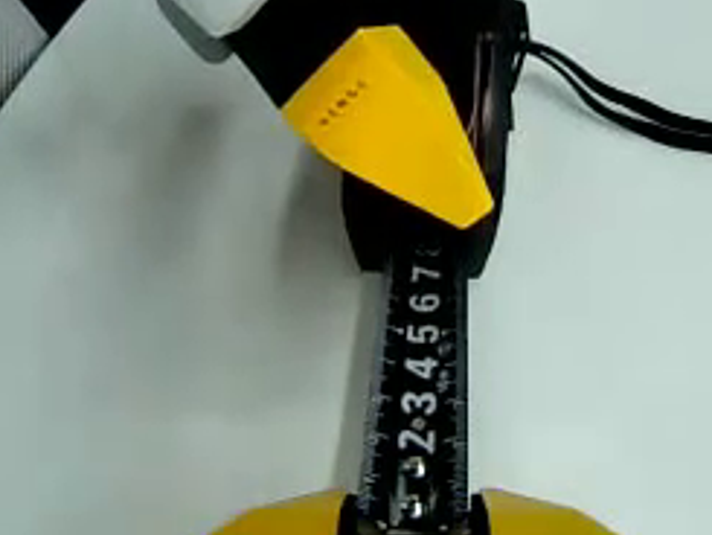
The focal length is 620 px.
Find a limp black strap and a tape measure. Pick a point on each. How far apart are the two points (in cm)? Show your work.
Limp black strap: pixel (684, 132), depth ~ 22.9 cm
Tape measure: pixel (414, 481), depth ~ 11.8 cm
Difference across the image ~ 13.7 cm
Depth difference = 22.9 - 11.8 = 11.1 cm
Distance = sqrt(difference across the image**2 + depth difference**2) = sqrt(13.7**2 + 11.1**2) = 17.6 cm
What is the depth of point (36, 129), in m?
0.233
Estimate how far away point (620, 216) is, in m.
0.203
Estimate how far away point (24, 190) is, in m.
0.208
